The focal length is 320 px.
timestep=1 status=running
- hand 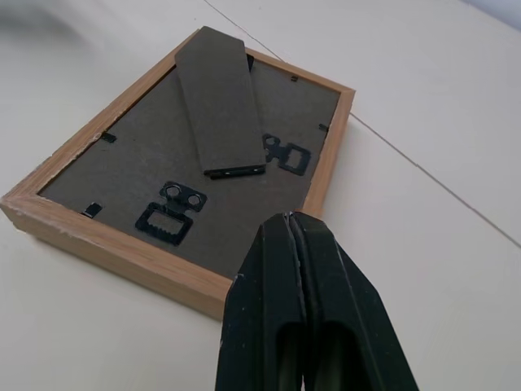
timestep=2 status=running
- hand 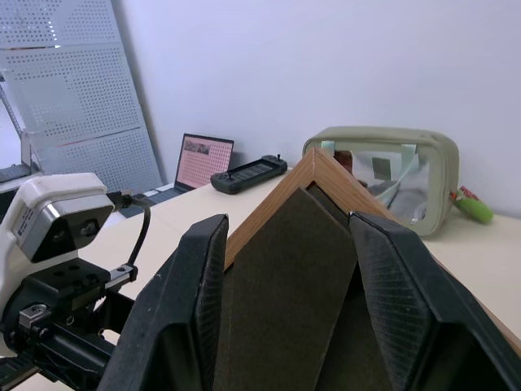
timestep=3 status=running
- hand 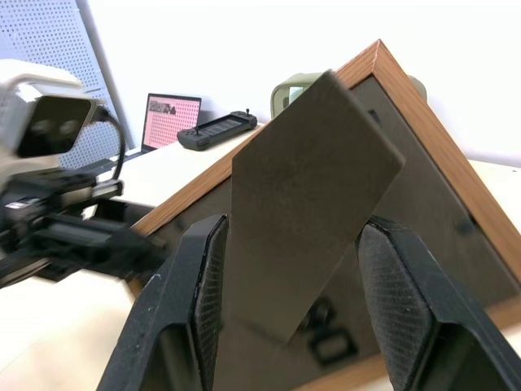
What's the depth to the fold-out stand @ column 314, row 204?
Around 10.7 centimeters.

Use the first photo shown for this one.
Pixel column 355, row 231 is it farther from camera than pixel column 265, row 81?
Nope.

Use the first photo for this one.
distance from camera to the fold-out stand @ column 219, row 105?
About 17.9 centimeters from the camera.

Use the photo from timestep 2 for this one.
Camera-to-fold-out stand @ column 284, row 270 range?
About 13.6 centimeters from the camera.

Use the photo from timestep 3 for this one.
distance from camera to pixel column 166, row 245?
It's roughly 17.9 centimeters from the lens.

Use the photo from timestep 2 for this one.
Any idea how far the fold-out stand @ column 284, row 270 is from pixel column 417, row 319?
7.7 centimeters

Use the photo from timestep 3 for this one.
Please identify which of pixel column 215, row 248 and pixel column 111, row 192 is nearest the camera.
Pixel column 215, row 248 is nearer the lens.

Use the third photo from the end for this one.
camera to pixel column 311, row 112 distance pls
About 20.0 centimeters.

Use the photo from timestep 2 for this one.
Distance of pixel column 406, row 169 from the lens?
It's roughly 55.1 centimeters from the lens.

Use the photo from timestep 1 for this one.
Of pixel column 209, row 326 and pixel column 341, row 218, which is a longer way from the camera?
That would be pixel column 341, row 218.

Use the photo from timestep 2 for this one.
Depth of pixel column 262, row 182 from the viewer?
Depth: 86.1 centimeters.

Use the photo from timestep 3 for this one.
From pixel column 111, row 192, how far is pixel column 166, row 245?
Roughly 6.5 centimeters in a straight line.

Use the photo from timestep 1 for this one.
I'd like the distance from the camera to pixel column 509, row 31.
42.5 centimeters or so.

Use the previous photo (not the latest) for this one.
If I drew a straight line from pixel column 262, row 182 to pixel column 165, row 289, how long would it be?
About 79.8 centimeters apart.

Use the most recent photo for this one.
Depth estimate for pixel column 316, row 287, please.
The depth is 12.5 centimeters.

